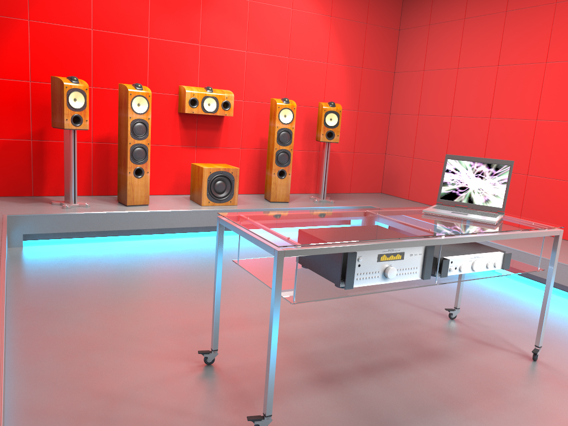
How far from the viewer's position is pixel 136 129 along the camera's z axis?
4172 millimetres

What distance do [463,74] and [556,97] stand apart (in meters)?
1.09

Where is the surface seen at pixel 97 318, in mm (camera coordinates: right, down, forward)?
(-978, 553, 2586)

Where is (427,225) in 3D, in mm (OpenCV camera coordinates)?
(622, 54, 2135)

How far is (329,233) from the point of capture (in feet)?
6.03

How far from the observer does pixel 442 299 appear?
3257 millimetres

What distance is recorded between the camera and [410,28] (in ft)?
19.0

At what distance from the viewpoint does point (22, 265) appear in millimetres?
3319

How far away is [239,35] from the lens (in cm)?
502

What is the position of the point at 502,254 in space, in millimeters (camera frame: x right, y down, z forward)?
(993, 190, 2237)

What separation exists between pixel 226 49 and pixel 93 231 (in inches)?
89.8

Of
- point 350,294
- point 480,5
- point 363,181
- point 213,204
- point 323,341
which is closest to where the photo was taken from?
point 350,294

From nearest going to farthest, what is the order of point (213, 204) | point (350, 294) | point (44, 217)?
point (350, 294)
point (44, 217)
point (213, 204)

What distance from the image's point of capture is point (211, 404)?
190cm

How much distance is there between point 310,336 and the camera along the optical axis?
8.37ft

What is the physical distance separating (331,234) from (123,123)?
296 centimetres

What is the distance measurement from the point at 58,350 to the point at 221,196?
101 inches

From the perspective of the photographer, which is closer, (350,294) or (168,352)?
(350,294)

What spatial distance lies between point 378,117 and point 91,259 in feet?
12.8

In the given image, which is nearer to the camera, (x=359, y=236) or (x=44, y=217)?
(x=359, y=236)

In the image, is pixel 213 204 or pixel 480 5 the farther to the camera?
pixel 480 5

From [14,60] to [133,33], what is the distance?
3.40 ft

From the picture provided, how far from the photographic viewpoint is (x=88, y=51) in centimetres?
439
